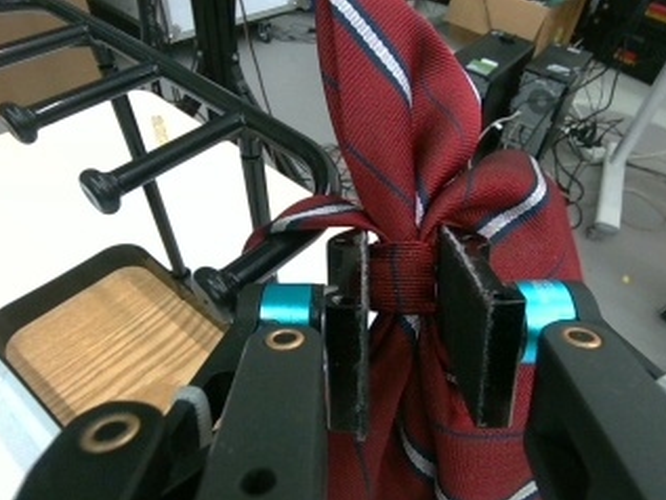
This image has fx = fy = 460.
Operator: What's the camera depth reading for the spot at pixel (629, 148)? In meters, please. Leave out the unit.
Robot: 1.442
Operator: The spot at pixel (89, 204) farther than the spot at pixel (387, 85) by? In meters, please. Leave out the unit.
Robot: 0.299
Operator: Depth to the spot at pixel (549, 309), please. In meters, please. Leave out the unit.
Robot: 0.070
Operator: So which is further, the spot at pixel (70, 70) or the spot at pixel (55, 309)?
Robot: spot at pixel (70, 70)
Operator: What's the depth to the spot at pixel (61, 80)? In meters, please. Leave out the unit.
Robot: 1.684
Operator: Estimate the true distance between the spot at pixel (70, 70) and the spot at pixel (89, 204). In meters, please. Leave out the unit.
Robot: 1.622
